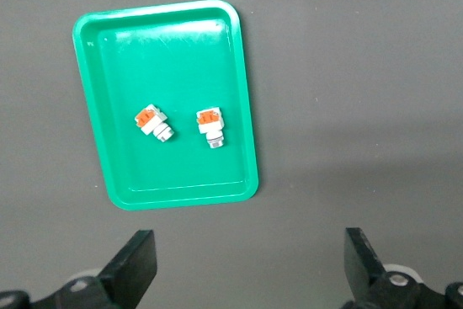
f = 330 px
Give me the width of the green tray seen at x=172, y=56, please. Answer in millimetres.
264 mm
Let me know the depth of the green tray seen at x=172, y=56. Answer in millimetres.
541 mm
